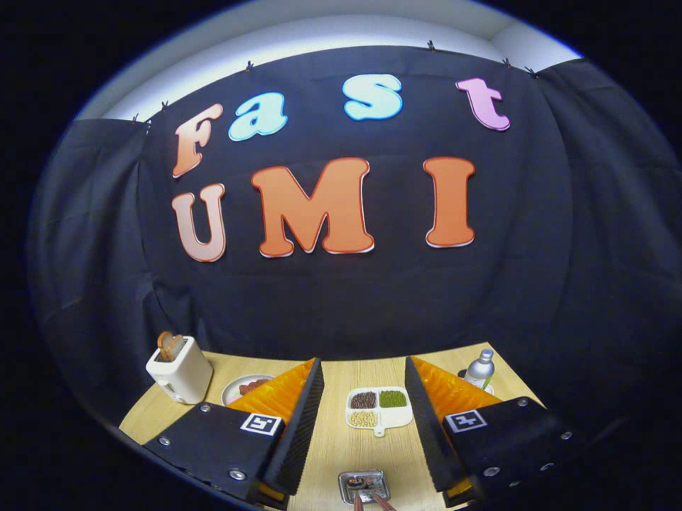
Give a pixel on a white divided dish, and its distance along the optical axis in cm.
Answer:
(379, 408), 42.4 cm

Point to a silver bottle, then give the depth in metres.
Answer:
[479,369], 0.341 metres

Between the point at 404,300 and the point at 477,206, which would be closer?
the point at 477,206

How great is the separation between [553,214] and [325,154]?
30.00 inches

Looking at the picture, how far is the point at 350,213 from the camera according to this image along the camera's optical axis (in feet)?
2.101

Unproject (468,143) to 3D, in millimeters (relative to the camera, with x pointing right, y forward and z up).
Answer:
(356, 524, 381)

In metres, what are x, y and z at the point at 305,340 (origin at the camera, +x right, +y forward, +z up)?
(-0.133, 0.787, -0.350)

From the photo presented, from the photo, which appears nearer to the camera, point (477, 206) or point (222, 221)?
point (477, 206)

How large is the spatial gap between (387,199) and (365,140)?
20.6cm

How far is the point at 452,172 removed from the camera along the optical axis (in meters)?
0.560

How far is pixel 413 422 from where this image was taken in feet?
1.201

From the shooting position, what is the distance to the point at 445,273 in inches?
25.33

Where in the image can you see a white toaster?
[178, 369]

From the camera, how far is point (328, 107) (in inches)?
22.14

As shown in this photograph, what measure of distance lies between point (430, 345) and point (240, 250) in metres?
0.755

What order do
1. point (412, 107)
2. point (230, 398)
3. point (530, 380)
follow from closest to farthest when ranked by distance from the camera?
1. point (230, 398)
2. point (412, 107)
3. point (530, 380)

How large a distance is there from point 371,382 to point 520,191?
78.2 centimetres

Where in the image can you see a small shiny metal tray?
[364, 486]

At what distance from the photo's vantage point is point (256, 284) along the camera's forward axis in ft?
2.486

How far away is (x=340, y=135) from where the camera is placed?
58.4 cm

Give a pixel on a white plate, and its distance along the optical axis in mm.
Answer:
(242, 387), 517 mm

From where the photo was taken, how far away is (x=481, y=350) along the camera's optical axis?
576 mm
